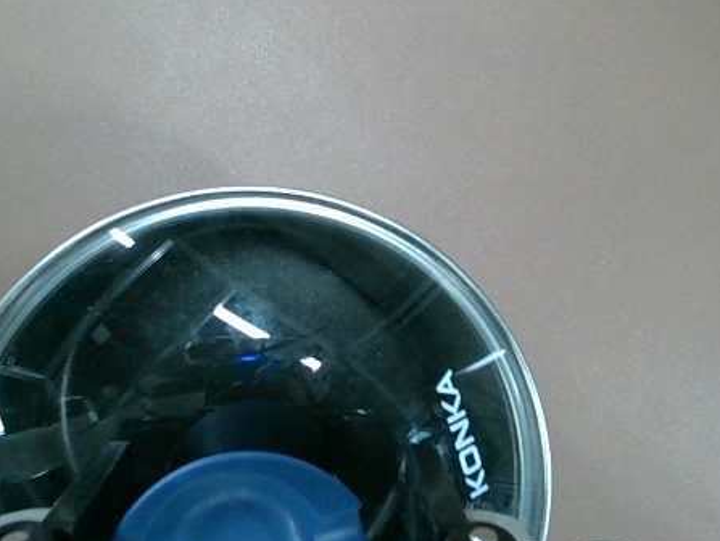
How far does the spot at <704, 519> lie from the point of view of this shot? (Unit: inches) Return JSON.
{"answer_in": 11.7}

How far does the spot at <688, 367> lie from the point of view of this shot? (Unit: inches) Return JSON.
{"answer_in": 11.5}

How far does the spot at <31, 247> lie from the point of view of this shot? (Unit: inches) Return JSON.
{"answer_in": 9.5}

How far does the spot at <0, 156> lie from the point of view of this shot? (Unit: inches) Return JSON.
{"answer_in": 9.3}

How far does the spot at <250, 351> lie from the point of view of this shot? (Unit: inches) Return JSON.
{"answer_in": 7.1}

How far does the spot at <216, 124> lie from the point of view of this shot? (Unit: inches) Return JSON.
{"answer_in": 9.8}

